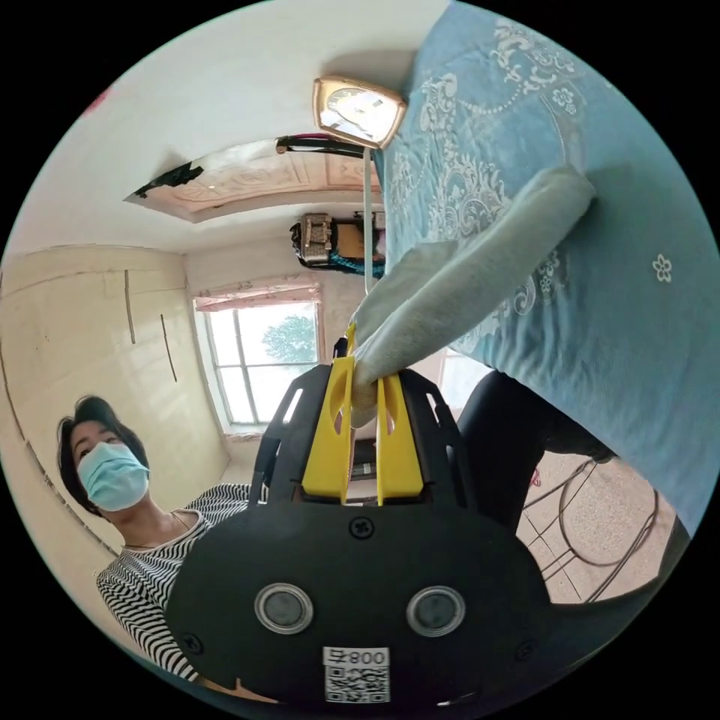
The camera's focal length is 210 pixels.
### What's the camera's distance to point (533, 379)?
The depth of point (533, 379) is 24.1 cm.

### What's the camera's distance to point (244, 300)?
The depth of point (244, 300) is 314.0 cm.

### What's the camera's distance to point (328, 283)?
The depth of point (328, 283) is 325.0 cm.

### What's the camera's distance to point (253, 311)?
The depth of point (253, 311) is 337.1 cm.

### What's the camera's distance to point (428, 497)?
The depth of point (428, 497) is 5.7 cm.

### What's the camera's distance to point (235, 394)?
The depth of point (235, 394) is 403.7 cm.

